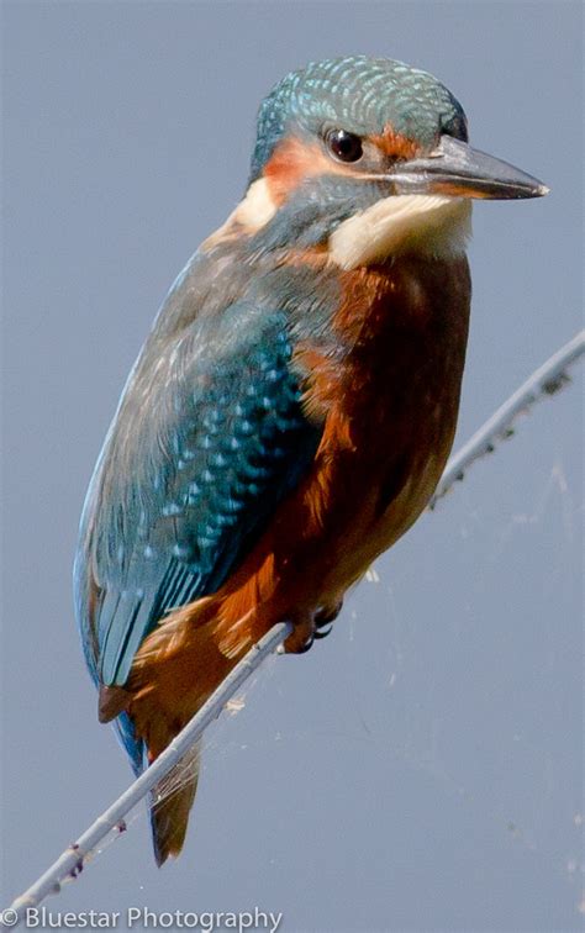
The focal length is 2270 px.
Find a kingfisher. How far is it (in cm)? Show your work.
Position in the image: (284, 401)
Edges: (154, 852), (426, 74)
Size in the image = sqrt((426 - 154)^2 + (852 - 74)^2) = 824 px
True size ≈ 13.5 cm
Depth = focal length * true size / size in the image = 2270 * 13.5 / 824 = 37.2 cm
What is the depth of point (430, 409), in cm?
37.0
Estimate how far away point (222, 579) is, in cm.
37.9
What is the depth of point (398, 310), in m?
0.366
